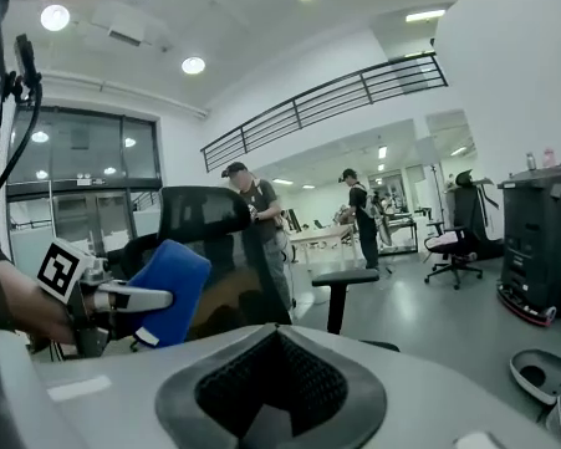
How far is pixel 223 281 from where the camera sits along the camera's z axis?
1.847 feet

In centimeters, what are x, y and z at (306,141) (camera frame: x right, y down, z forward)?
(54.7, -175.0, 375.7)

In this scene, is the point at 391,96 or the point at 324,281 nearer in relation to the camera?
the point at 324,281

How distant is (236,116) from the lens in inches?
184.35

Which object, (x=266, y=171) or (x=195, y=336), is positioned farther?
(x=266, y=171)

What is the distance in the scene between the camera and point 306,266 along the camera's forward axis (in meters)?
3.817

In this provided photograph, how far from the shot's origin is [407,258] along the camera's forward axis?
2854 millimetres

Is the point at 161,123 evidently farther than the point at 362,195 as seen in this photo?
Yes

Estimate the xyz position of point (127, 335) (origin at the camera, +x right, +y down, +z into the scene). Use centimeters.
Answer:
(-22.2, 15.9, 20.1)

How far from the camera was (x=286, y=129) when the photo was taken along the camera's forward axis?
4.077m

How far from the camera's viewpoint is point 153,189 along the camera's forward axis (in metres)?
4.235

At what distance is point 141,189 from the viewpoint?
12.900 ft

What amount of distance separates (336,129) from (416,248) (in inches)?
106.33

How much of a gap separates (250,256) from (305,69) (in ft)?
15.851

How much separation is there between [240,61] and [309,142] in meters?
2.971

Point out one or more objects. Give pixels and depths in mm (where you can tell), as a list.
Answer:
- person [258, 217]
- held cloth [164, 280]: 231 mm

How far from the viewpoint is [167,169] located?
4340 millimetres

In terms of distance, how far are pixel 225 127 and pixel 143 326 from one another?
5.662m
